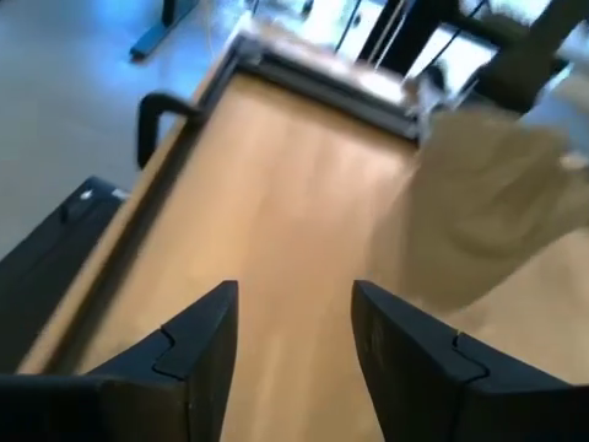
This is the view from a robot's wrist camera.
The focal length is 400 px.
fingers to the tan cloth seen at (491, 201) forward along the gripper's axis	27 centimetres.
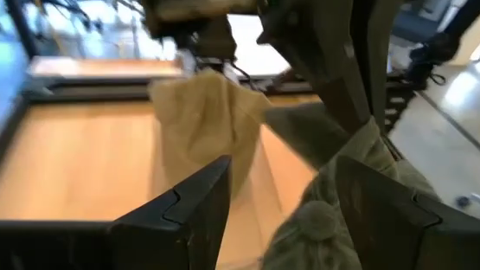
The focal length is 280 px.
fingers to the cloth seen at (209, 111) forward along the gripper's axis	28 centimetres.
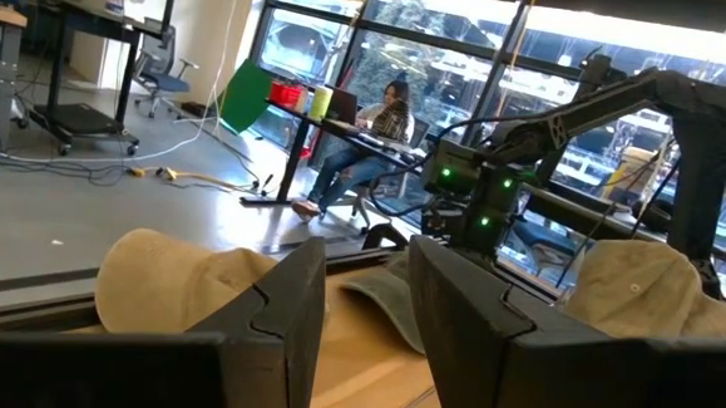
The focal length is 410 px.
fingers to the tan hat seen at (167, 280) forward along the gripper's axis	20 centimetres.
